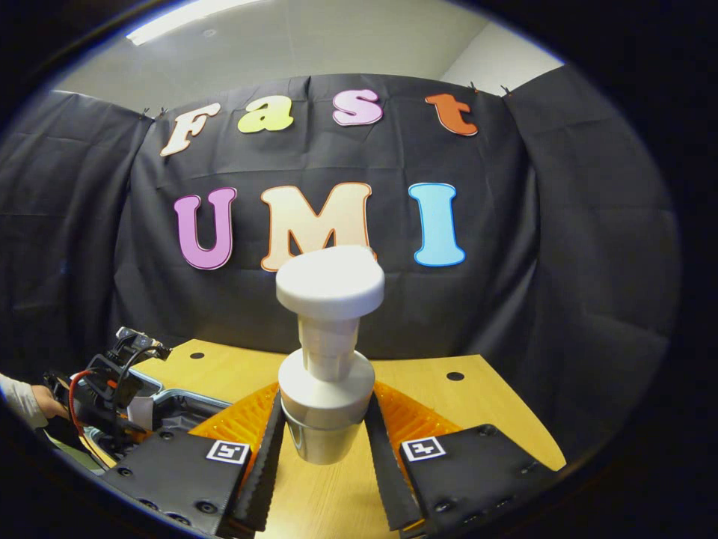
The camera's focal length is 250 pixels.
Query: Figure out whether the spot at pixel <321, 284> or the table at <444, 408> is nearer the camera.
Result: The spot at pixel <321, 284>
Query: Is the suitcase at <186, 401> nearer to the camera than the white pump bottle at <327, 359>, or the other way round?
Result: The white pump bottle
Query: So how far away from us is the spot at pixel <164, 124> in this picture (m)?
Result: 0.706 meters
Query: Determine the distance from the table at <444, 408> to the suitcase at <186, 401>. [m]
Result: 0.613 meters
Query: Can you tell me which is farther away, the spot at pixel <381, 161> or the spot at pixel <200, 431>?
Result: The spot at pixel <381, 161>
